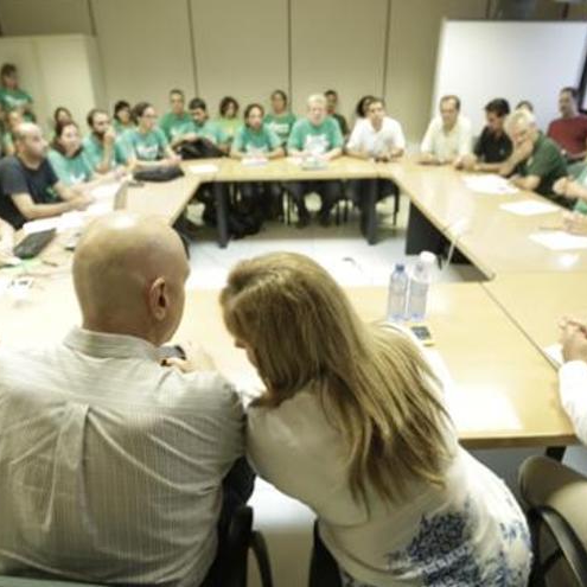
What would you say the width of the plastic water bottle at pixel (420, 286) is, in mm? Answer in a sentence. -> From the image, the width of the plastic water bottle at pixel (420, 286) is estimated at 60 mm.
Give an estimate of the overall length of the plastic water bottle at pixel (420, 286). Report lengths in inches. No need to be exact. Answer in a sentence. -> The estimate for the length of the plastic water bottle at pixel (420, 286) is 9 in.
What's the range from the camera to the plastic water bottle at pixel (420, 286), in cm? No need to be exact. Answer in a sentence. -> The plastic water bottle at pixel (420, 286) sits 184 cm from the camera.
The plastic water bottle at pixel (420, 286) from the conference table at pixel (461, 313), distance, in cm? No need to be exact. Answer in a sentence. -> The estimated distance from the conference table at pixel (461, 313) to the plastic water bottle at pixel (420, 286) is 19 cm.
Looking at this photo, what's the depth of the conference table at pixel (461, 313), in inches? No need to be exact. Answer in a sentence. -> The z-distance from the camera to the conference table at pixel (461, 313) is 75 in.
